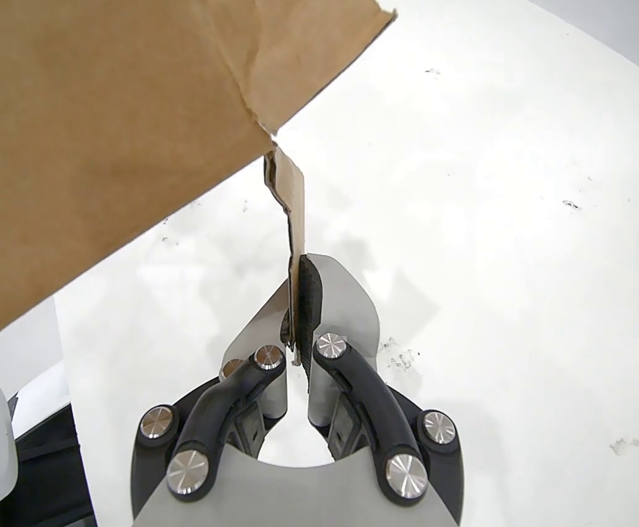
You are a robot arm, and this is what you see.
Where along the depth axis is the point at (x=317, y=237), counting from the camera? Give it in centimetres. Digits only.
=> 26
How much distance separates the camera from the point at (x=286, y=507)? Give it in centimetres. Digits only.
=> 5
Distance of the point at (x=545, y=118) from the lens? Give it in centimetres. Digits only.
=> 25
